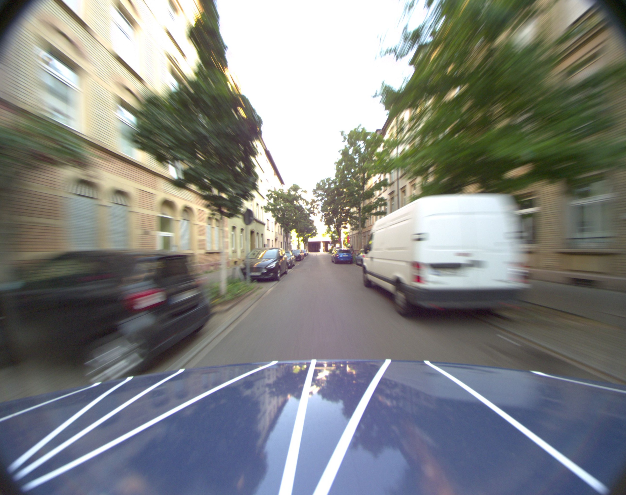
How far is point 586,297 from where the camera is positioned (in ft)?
21.4

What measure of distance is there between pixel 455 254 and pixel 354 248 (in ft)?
148

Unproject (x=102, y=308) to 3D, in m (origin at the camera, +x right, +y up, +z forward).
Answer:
(-2.38, -0.66, 2.48)

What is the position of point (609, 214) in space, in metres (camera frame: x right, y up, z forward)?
(8.90, 1.07, 6.62)

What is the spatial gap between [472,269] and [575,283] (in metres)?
6.40

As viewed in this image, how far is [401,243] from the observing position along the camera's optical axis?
459cm

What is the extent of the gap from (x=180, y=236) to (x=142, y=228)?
2.73 m

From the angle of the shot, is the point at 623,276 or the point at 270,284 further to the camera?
the point at 270,284

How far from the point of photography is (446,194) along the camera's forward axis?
617 cm

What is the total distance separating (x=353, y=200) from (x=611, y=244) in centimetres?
1581

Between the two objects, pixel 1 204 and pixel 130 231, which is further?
pixel 130 231

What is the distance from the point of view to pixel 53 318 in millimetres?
2444

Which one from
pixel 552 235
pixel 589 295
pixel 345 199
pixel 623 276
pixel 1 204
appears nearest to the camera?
pixel 1 204

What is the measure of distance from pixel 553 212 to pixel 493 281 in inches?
266

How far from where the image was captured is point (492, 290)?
12.7 ft

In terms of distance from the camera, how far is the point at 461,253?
3860 mm

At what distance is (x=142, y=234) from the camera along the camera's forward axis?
8424 millimetres

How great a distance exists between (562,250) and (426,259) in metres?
7.28

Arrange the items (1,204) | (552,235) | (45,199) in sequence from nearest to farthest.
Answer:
(1,204), (45,199), (552,235)

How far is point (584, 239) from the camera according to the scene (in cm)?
739

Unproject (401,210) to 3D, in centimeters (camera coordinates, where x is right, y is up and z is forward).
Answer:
(847, 387, 2136)

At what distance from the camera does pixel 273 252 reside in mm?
11686

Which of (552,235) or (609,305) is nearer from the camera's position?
(609,305)
